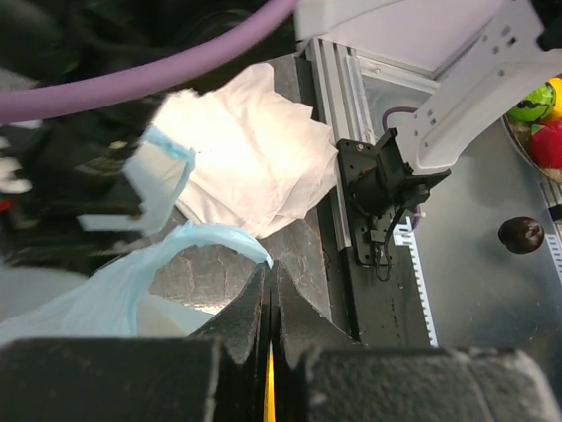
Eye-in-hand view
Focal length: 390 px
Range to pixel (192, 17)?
About 170 mm
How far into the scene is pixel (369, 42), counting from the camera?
About 720 mm
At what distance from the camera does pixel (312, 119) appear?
About 630 mm
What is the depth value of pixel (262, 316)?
About 93 mm
